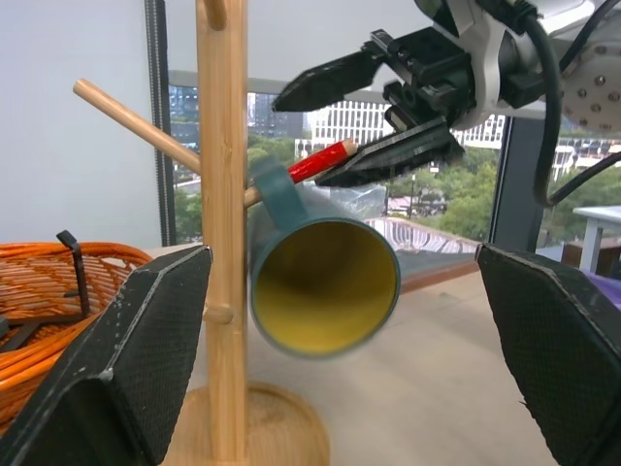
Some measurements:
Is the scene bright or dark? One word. Bright
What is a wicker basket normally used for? It is normally used for holding or carrying items.
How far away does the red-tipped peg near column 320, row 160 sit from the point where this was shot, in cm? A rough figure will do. 19 centimetres
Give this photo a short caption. Mug hanging on a wooden rack
